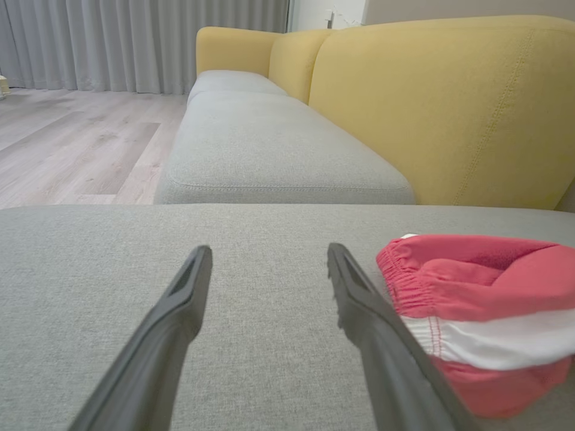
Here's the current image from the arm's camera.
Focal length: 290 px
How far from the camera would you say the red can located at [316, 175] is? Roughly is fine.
no red can visible
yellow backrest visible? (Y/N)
Y
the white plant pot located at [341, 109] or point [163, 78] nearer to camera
no white plant pot in view
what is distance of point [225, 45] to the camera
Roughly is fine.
about 8ft
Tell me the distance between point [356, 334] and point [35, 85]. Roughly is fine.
about 14ft
